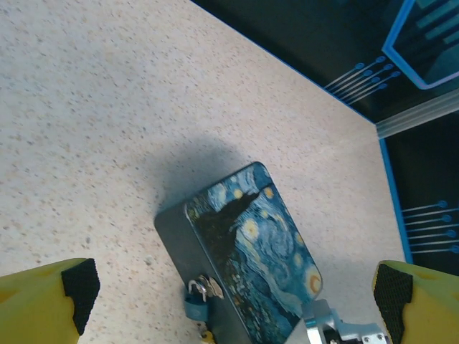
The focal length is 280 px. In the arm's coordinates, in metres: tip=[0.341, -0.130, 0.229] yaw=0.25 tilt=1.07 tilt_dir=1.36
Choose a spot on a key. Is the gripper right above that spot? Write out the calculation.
Key: at (206, 334)
Going straight down, the gripper lands at: (81, 286)
Gap right in the picture ≈ 0.132 m
Gap up in the picture ≈ -0.043 m
Picture right, in the arm's axes = (cos(yaw), sin(yaw)) = (cos(0.25), sin(0.25)) = (0.969, 0.247)
Picture up, in the arm's axes = (-sin(yaw), cos(yaw)) = (-0.247, 0.969)
Move = gap right * picture right + gap up * picture up = 0.132 * (0.969, 0.247) + (-0.043) * (-0.247, 0.969) = (0.139, -0.009) m
New position = tip + move = (0.341, -0.130) + (0.139, -0.009) = (0.480, -0.139) m
Distance to move = sqrt(0.139^2 + (-0.009)^2) = 0.139 m
Lined up (within 0.02 m)? 0.139 >= 0.02, so no
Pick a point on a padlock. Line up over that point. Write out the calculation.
Padlock: at (195, 307)
Going straight down, the gripper lands at: (81, 286)
Gap right in the picture ≈ 0.106 m
Gap up in the picture ≈ -0.016 m
Picture right, in the arm's axes = (cos(yaw), sin(yaw)) = (cos(0.25), sin(0.25)) = (0.969, 0.247)
Picture up, in the arm's axes = (-sin(yaw), cos(yaw)) = (-0.247, 0.969)
Move = gap right * picture right + gap up * picture up = 0.106 * (0.969, 0.247) + (-0.016) * (-0.247, 0.969) = (0.107, 0.011) m
New position = tip + move = (0.341, -0.130) + (0.107, 0.011) = (0.448, -0.119) m
Distance to move = sqrt(0.107^2 + 0.011^2) = 0.108 m
Lined up before moving (within 0.02 m)? 0.108 >= 0.02, so no
